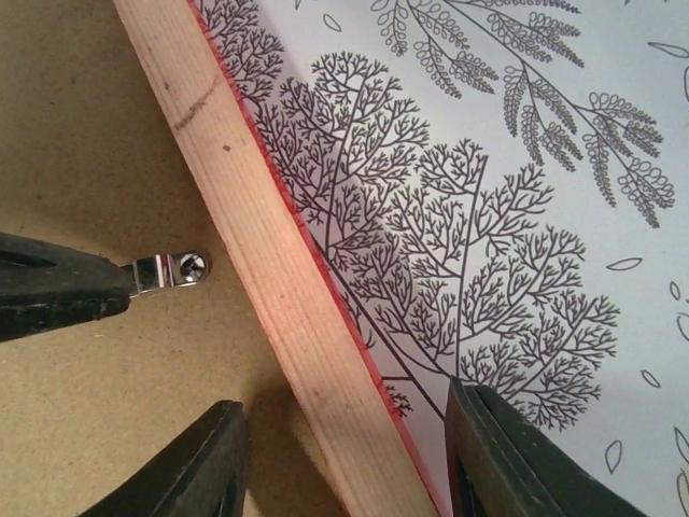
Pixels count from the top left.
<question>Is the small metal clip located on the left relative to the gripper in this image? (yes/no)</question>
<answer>Yes</answer>
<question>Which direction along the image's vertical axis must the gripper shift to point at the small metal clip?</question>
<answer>Up</answer>
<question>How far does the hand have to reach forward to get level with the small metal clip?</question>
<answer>Around 2.0 cm</answer>
